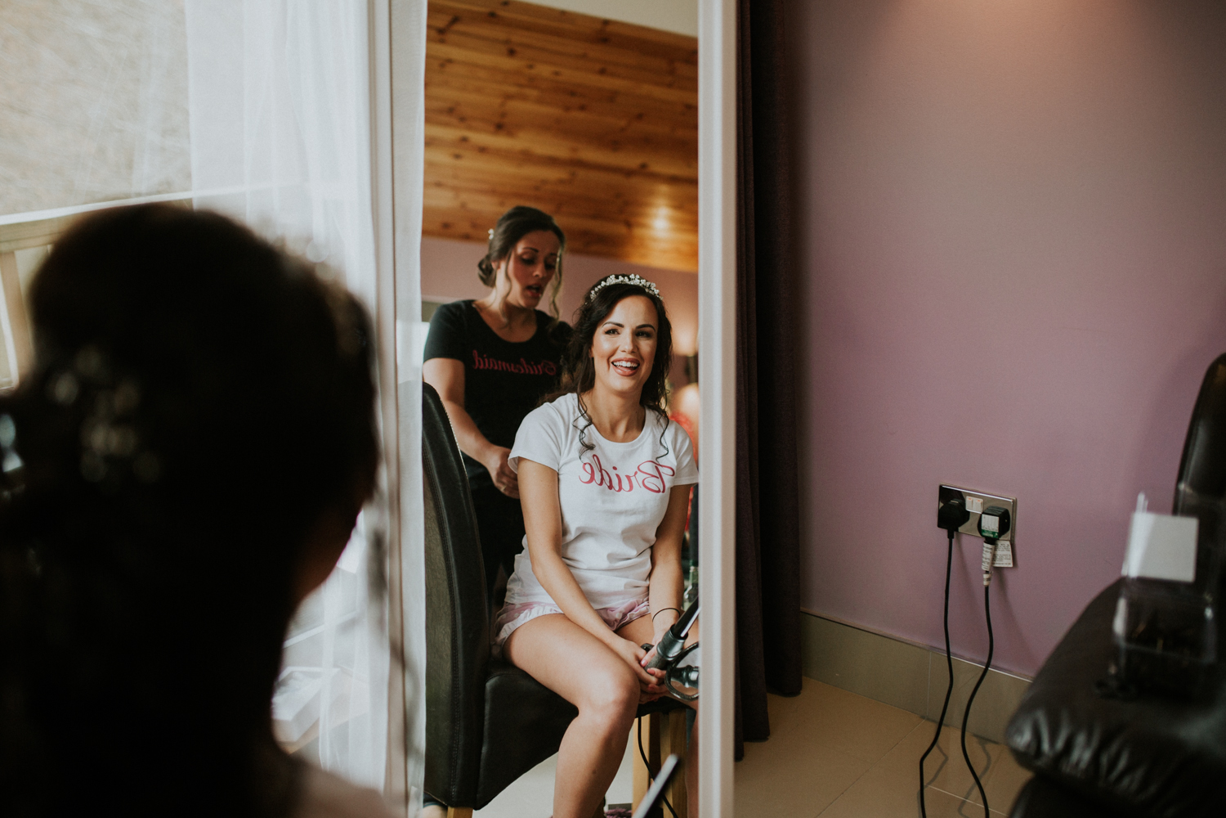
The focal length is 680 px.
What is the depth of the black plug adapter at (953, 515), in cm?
155.4
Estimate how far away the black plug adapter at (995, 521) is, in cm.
147.4
